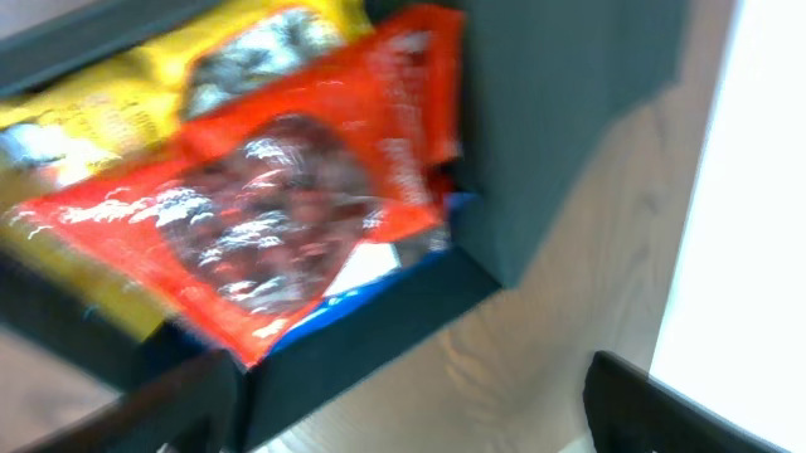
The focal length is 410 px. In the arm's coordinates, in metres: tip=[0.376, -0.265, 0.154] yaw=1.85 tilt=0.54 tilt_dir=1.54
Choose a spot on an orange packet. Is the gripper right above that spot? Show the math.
Orange packet: at (290, 215)
Going straight down, the gripper lands at: (302, 213)
Offset right in the image: about -0.005 m
Offset up in the image: about 0.000 m
Image right, in the arm's axes = (cos(yaw), sin(yaw)) = (cos(1.85), sin(1.85)) = (-0.276, 0.961)
Image up, in the arm's axes = (-sin(yaw), cos(yaw)) = (-0.961, -0.276)
Move = offset right * image right + offset up * image up = -0.005 * (-0.276, 0.961) + 0.000 * (-0.961, -0.276) = (0.001, -0.005) m
Goal = tip + move = (0.376, -0.265) + (0.001, -0.005) = (0.377, -0.270) m
Length of the move = sqrt(0.001^2 + (-0.005)^2) = 0.005 m
Lined up (within 0.02 m)? 0.005 < 0.02, so yes
